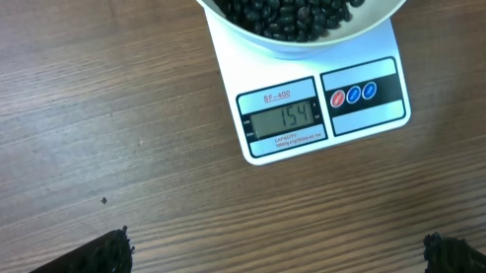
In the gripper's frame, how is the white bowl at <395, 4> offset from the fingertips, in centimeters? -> Right 6.6cm, then up 6.0cm, then forward 13.9cm.
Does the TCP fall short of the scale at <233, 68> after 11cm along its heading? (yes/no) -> Yes.
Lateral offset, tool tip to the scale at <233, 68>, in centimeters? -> Left 4.4cm.
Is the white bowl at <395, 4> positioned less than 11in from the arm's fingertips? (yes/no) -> Yes.
